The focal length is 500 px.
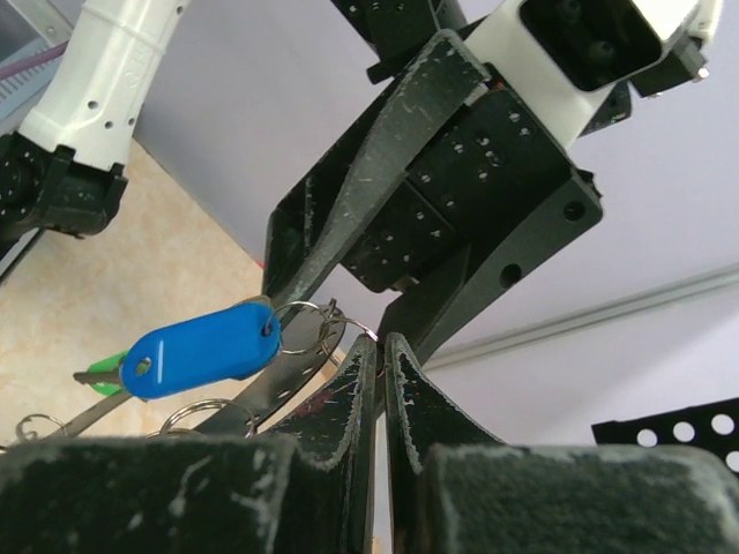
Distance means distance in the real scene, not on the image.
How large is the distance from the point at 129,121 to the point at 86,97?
0.038 m

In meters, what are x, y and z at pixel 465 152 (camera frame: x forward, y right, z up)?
(0.180, 0.035, 0.045)

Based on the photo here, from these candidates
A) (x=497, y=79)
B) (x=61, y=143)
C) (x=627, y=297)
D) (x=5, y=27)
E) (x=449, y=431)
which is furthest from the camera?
(x=627, y=297)

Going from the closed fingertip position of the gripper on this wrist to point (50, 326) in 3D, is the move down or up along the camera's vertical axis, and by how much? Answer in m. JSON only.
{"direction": "down", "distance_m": 0.027}

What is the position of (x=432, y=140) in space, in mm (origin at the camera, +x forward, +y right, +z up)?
(182, 23, 50)

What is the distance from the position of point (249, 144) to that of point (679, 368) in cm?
79.5

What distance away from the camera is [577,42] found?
161 mm

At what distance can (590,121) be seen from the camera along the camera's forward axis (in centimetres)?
18.5

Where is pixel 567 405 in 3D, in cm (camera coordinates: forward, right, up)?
(88.5, 36.1, -23.4)

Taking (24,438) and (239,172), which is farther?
(239,172)

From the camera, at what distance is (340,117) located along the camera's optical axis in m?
0.712

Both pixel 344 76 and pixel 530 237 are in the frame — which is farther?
pixel 344 76

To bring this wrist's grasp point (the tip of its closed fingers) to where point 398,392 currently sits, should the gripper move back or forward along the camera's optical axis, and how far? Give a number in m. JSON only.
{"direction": "back", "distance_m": 0.050}

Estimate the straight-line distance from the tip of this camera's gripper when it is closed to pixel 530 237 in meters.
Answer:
0.071

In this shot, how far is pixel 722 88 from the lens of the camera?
0.638m

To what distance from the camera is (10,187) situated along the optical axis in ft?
1.291

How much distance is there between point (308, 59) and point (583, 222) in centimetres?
57.2

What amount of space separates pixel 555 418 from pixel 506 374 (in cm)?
13.8

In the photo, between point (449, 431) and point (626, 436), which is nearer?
point (449, 431)

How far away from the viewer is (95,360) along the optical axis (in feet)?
1.768

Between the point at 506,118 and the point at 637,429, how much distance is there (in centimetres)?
57.9

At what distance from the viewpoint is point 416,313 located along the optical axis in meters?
0.189

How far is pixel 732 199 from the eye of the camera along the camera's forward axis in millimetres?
756

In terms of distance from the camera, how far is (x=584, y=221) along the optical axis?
17.6 centimetres

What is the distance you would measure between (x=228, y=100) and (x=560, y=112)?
2.043 feet

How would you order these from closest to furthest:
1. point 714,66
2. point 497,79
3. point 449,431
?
point 449,431, point 497,79, point 714,66

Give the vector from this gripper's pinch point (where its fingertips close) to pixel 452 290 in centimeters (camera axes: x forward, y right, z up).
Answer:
(3.1, 2.6, 1.7)
